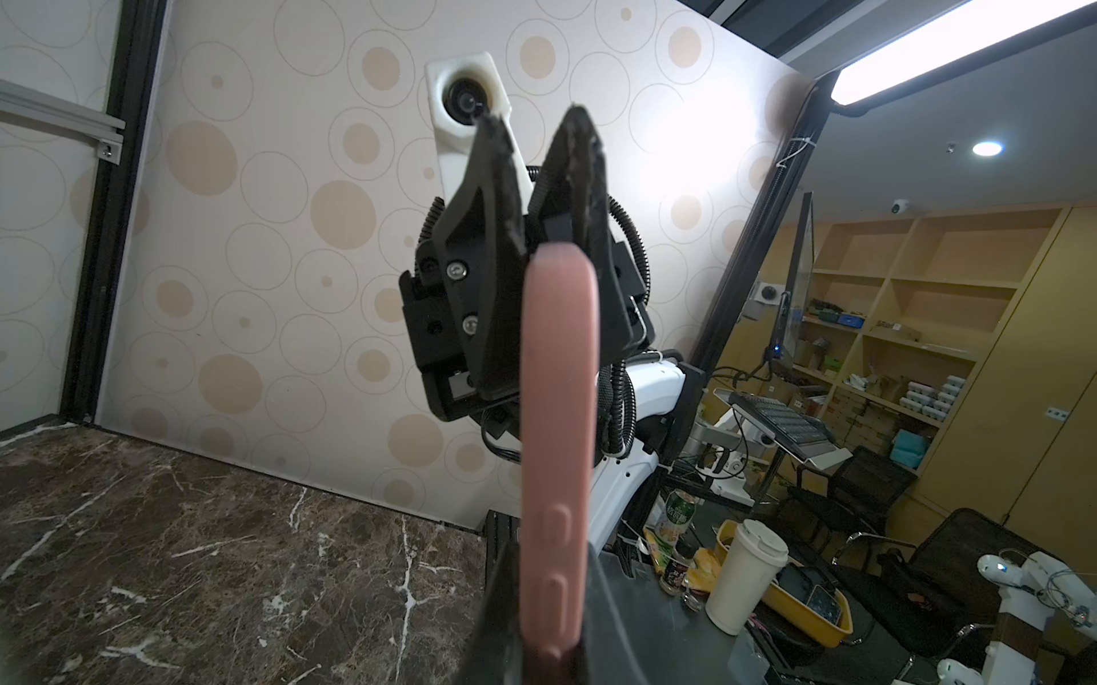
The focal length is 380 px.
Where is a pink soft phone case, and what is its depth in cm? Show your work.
Location: (546, 583)
Edges: (522, 450), (592, 451)
Size in pixels = sqrt((592 - 522)^2 + (451 - 450)^2) = 70 px
Physical size: about 1.1 cm
Distance from the camera = focal length * physical size / size in pixels = 380 * 1.1 / 70 = 6.0 cm
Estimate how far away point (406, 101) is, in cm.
62.4
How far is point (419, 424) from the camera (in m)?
0.74
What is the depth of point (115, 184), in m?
0.58
